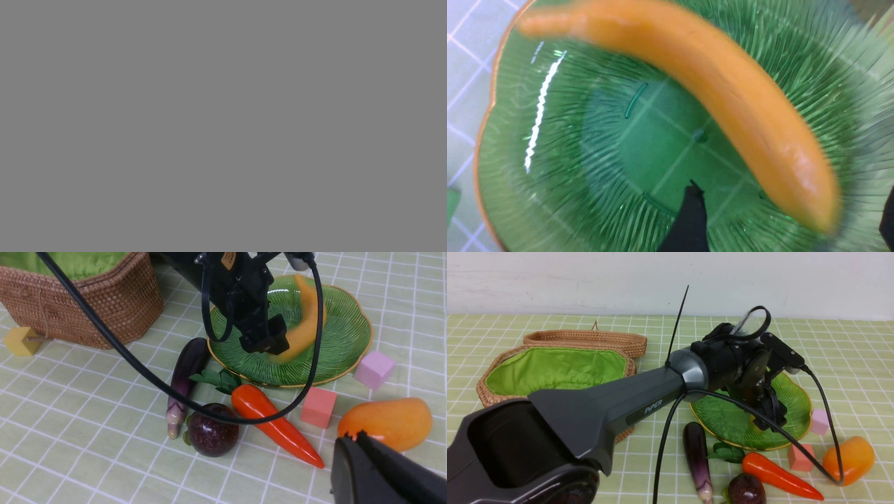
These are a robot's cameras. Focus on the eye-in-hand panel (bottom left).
(1) the pink cube at pixel (373, 368) broader than 10 cm
Yes or no?
Solution: No
(2) Say the depth of the pink cube at pixel (373, 368). (Unit: centimetres) Round it.
Solution: 42
(3) how far is it the eggplant at pixel (184, 371) to the salmon cube at pixel (318, 407)
(Unit: centimetres) Round it.
Solution: 18
(4) Is the yellow cube at pixel (18, 341) or is the round purple fruit at pixel (213, 430) the farther one from the camera?
Solution: yellow cube
